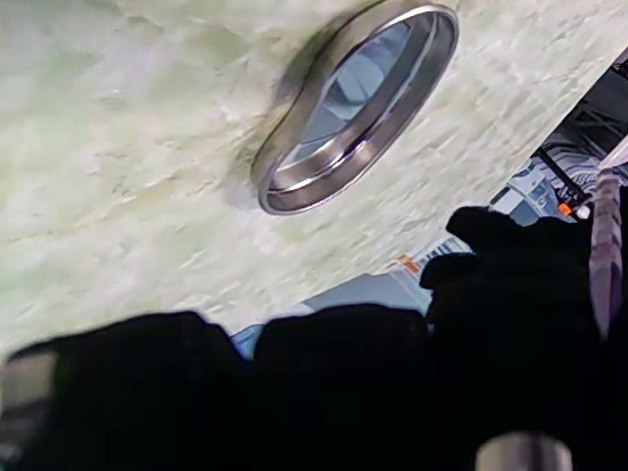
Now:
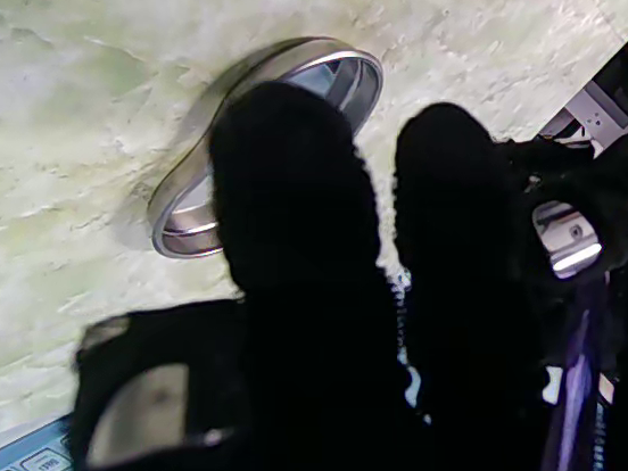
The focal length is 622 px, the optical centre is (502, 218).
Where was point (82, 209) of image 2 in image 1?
[196, 176]
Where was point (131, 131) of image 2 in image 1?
[233, 101]
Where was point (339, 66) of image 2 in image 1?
[416, 22]
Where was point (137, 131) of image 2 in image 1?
[238, 100]
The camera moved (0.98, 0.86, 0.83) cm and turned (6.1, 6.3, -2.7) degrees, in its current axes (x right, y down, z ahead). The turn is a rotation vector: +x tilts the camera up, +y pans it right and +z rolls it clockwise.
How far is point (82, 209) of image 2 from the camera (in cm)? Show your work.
Match in image 1: (196, 176)
Lens distortion: small
Without the rotation = (196, 176) rotated by (-6.1, -6.3, 2.7) degrees = (108, 225)
Disparity in x = 108 − 82 = 26 px
Pixels from centre = 108 − 502 = -394 px
Depth = (focal length × move right − pixels from centre × move ahead) ÷ disparity = (622 × 0.98 − (-394) × 0.83) ÷ 26 = (609.56 − (-327.02)) ÷ 26 = 936.58 ÷ 26 = 36.0 cm
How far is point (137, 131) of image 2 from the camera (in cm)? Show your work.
Match in image 1: (238, 100)
Lens distortion: small
Without the rotation = (238, 100) rotated by (-6.1, -6.3, 2.7) degrees = (163, 149)
Disparity in x = 163 − 137 = 26 px
Pixels from centre = 163 − 502 = -339 px
Depth = (focal length × move right − pixels from centre × move ahead) ÷ disparity = (622 × 0.98 − (-339) × 0.83) ÷ 26 = (609.56 − (-281.37)) ÷ 26 = 890.93 ÷ 26 = 34.3 cm
